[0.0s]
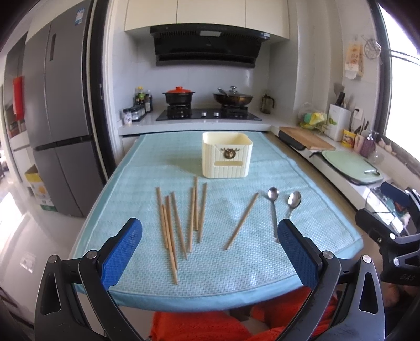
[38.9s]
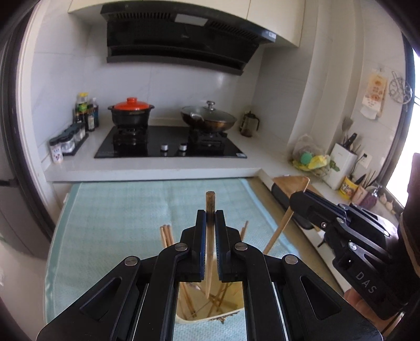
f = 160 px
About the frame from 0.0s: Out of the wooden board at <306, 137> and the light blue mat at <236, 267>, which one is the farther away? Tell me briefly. Farther: the wooden board
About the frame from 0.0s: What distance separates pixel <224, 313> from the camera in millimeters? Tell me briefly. The depth is 227 mm.
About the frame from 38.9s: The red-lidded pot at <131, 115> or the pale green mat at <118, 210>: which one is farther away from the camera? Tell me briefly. The red-lidded pot, it's more distant.
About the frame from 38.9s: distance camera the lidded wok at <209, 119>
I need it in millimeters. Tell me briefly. It's about 749 mm away.
